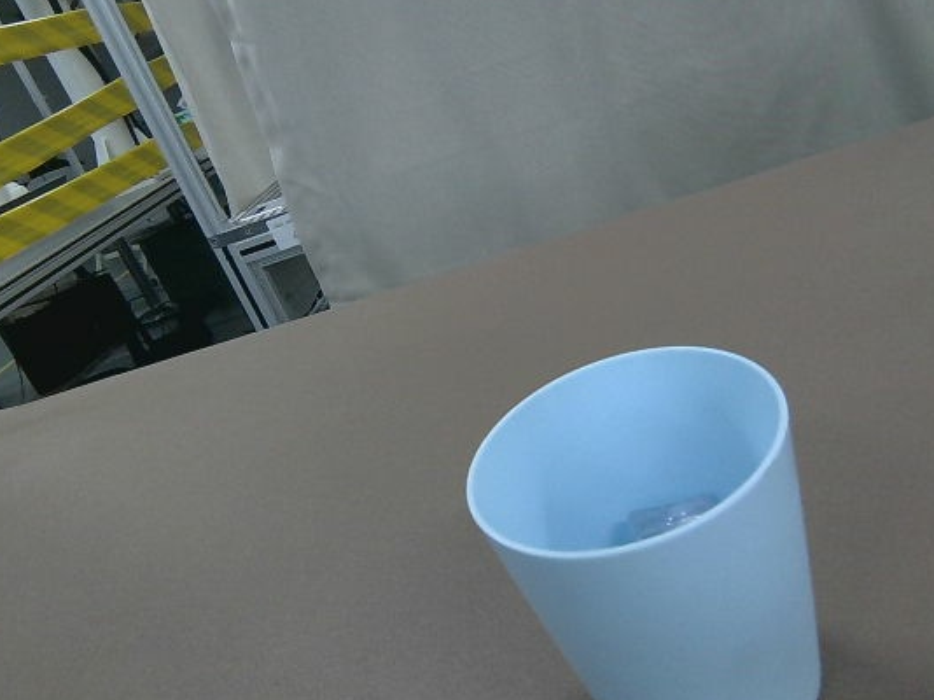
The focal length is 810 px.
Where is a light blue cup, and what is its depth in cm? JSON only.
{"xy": [691, 615], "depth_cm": 16.4}
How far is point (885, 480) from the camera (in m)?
0.264
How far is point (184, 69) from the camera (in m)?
1.336
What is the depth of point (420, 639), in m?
0.274
